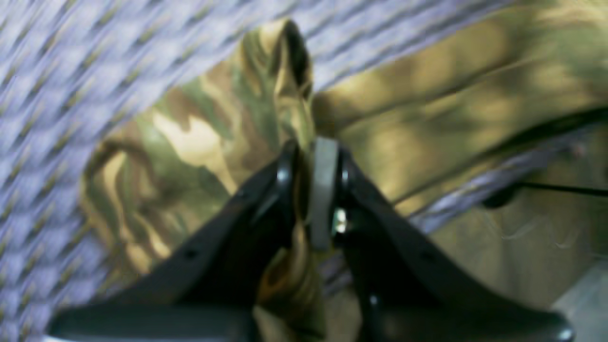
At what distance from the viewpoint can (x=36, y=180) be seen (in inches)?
6.79

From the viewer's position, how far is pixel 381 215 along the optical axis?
0.08m

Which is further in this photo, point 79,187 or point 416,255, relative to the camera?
point 79,187

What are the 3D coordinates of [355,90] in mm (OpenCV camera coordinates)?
(32, -58, 179)

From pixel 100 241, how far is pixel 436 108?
25.8 cm

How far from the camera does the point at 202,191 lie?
0.546 ft

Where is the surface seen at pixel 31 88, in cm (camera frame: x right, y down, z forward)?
(-18.4, -5.6, 16.7)

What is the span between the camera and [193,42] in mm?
178

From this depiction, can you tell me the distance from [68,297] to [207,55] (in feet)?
0.65

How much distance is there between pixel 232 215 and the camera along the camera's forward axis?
7.7 centimetres

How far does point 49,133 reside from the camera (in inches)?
6.72

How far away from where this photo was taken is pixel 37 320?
18.0 centimetres

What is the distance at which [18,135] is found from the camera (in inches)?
6.64

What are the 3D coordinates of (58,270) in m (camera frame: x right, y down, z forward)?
(-0.177, 0.069, 0.179)

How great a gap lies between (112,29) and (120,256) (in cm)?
15.6

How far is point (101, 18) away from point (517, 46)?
291mm

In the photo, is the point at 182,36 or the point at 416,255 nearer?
the point at 416,255

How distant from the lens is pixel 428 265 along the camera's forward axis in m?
0.06

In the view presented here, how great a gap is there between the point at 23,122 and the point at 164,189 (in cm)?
10.6

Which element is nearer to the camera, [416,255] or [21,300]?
[416,255]

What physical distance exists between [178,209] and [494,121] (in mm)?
229
